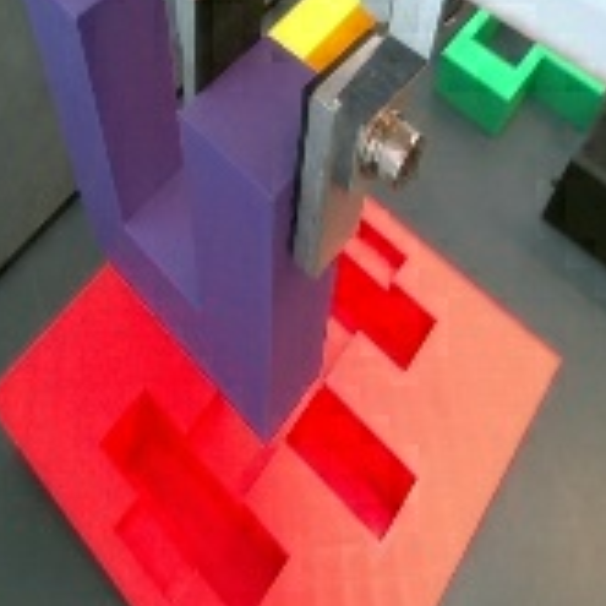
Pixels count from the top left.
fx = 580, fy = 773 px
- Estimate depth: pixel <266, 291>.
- 15.0 cm
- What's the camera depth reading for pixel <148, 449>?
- 34.0 cm
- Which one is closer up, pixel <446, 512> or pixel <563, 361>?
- pixel <446, 512>
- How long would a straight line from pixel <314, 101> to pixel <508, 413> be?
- 24.7 cm
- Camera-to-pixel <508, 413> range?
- 32.5 cm
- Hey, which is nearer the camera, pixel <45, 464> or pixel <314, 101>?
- pixel <314, 101>
